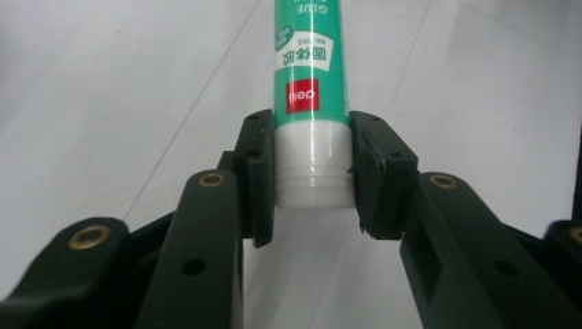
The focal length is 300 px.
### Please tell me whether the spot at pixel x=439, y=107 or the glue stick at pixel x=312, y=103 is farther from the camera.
The more distant is the spot at pixel x=439, y=107.

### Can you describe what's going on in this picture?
A black two-fingered gripper is holding a green and white deli glue stick between its jaws. Behind it is a plain, pale surface with a few faint lines running across it.

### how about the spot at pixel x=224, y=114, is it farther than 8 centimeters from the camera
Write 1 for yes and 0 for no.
1

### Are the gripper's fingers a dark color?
Yes, the fingers are black.

